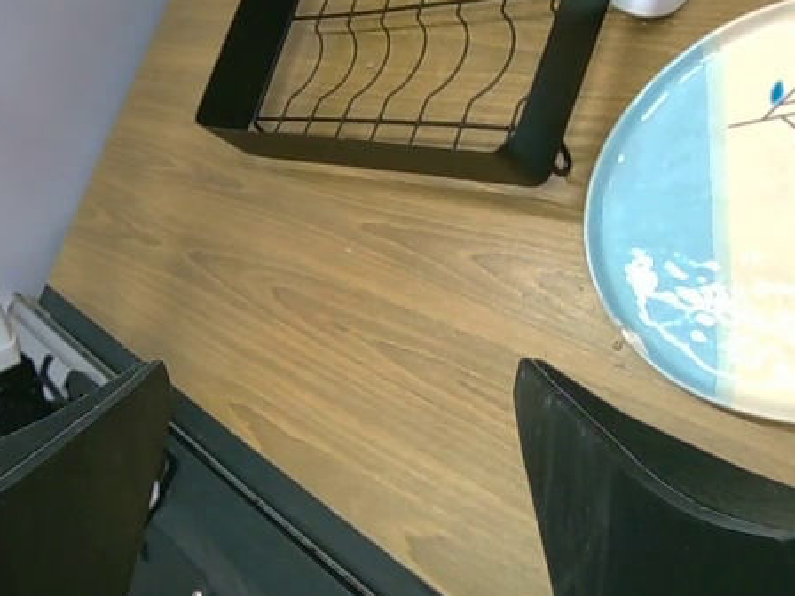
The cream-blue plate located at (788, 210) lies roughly 0.27 m from the fingertips.
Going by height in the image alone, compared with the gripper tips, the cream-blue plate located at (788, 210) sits higher.
